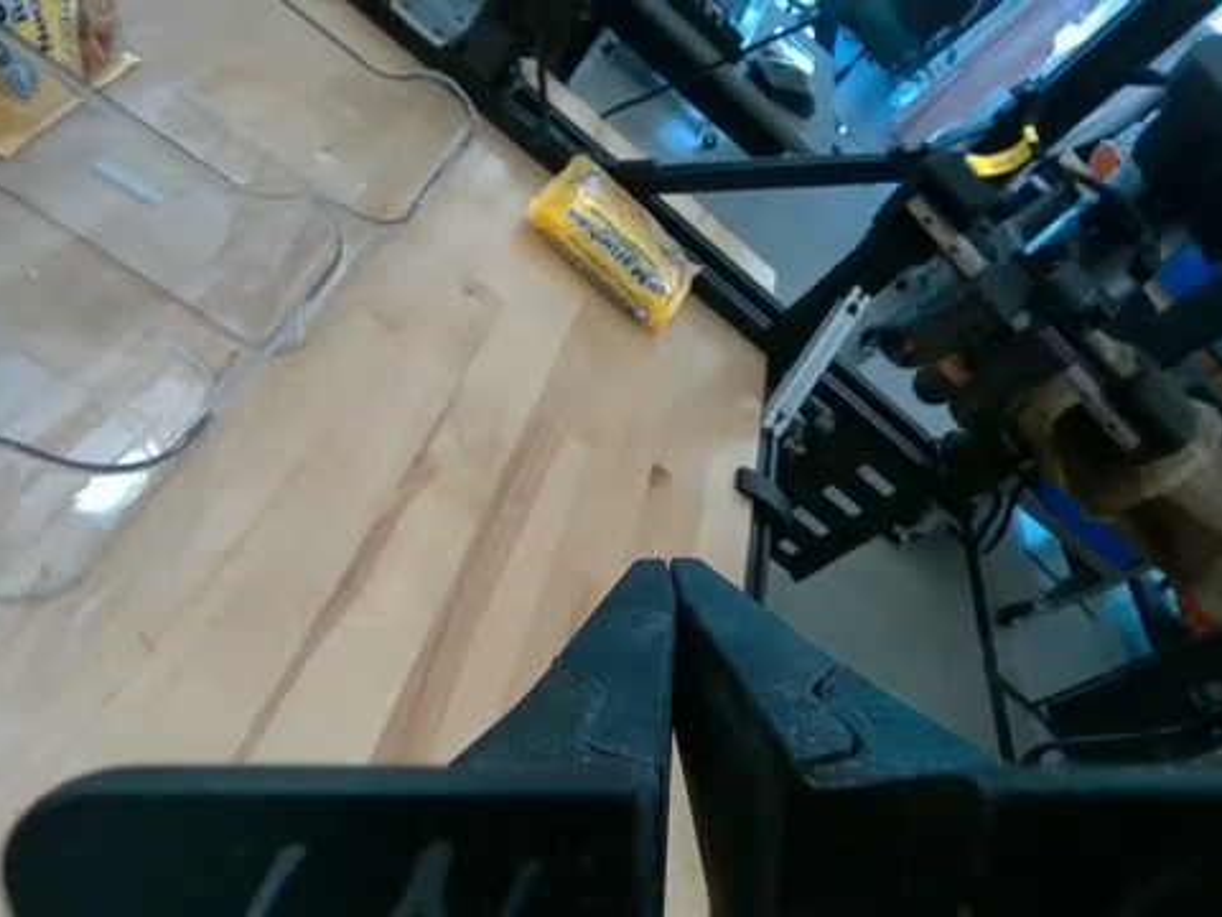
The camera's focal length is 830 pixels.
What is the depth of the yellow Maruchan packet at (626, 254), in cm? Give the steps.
True span ≈ 14.1 cm
Endpoints: (552, 180), (678, 306)
Span in pixels = √((678 − 552)² + (306 − 180)²) = 178 px
Distance from the camera = focal length × true span ÷ span in pixels = 830 × 14.1 ÷ 178 = 65.7 cm
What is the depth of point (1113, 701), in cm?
217.7
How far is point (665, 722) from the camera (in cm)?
7.1
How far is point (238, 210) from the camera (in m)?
0.46
